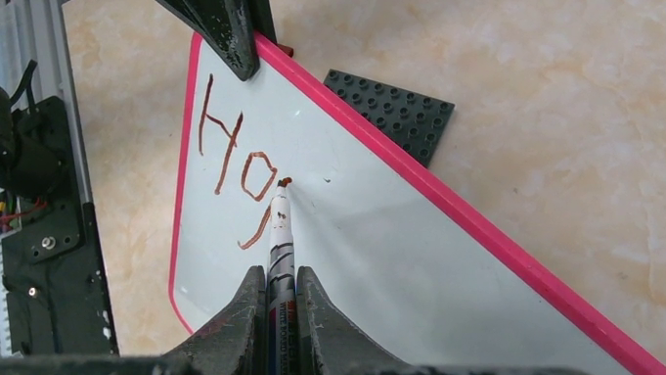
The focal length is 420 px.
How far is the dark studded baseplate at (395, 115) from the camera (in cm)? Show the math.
Real span ≈ 12.6 cm
Edges: (324, 82), (440, 136)
Span in pixels = √((440 − 324)² + (136 − 82)²) = 128 px
Distance from the camera = focal length × real span / span in pixels = 420 × 12.6 / 128 = 41.3 cm
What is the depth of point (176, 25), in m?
0.502
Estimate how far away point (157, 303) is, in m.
0.417
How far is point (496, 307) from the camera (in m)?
0.137
